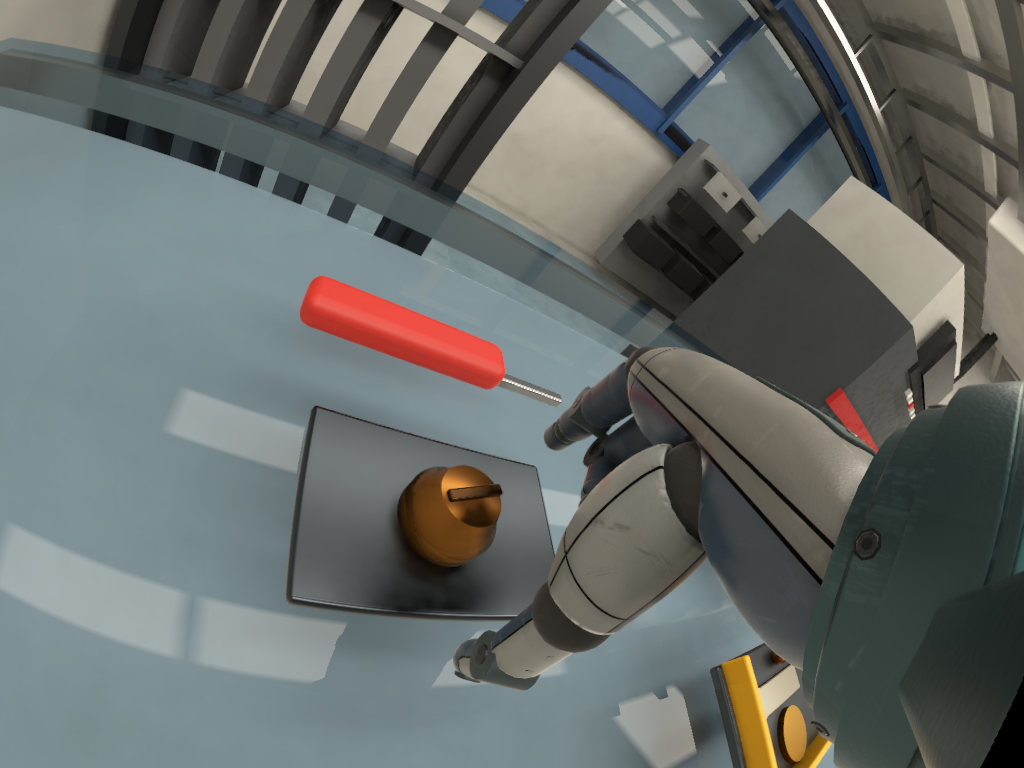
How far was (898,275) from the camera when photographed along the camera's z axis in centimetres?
146.3

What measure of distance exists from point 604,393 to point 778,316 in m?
2.346

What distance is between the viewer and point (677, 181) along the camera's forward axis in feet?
9.981

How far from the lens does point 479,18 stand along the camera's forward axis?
2.292 metres

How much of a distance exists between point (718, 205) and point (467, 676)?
4.026m

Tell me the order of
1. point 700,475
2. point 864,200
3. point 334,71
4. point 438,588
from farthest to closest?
point 864,200
point 334,71
point 438,588
point 700,475

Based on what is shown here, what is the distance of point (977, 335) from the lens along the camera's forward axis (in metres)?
3.987

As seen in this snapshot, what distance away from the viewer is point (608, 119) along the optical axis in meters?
3.039

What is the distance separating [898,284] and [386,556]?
8.174ft

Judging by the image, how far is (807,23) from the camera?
84.22 inches

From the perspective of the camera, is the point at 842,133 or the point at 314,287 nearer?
the point at 314,287

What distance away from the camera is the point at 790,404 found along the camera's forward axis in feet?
0.231

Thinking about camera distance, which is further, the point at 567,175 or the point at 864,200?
the point at 567,175

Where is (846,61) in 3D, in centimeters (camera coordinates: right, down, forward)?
(277.1, -267.2, 191.5)

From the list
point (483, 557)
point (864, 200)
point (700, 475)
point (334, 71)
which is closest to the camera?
point (700, 475)

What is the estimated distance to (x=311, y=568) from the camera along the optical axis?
0.129m

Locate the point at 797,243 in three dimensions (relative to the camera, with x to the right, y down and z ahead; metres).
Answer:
(1.648, -0.811, 1.934)

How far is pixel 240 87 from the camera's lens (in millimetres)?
775

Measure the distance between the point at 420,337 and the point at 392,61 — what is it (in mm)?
3413

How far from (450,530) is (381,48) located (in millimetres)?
3538

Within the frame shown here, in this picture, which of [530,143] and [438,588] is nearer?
[438,588]

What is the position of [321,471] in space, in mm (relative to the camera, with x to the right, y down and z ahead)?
(-78, 36, 156)

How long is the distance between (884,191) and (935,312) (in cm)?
405.4
